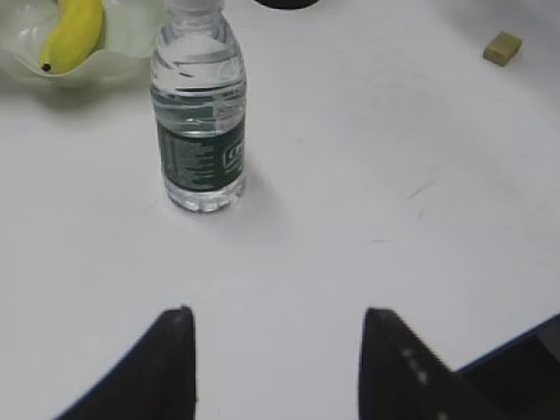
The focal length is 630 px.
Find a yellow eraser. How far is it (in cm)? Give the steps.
Position in the image: (505, 47)
Opposite edges: (491, 62), (514, 36)
Size in pixels = sqrt((514 - 491)^2 + (62 - 36)^2) = 35 px
Actual size: about 3.2 cm
Distance = focal length * actual size / size in pixels = 630 * 3.2 / 35 = 57.6 cm
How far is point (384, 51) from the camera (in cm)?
57.0
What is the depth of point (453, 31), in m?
0.59
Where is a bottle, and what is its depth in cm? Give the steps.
Position in the image: (198, 68)
Opposite edges: (152, 86), (244, 86)
Size in pixels = 244 - 152 = 92 px
Actual size: about 5.4 cm
Distance = focal length * actual size / size in pixels = 630 * 5.4 / 92 = 37.0 cm
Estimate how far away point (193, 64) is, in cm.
35.3
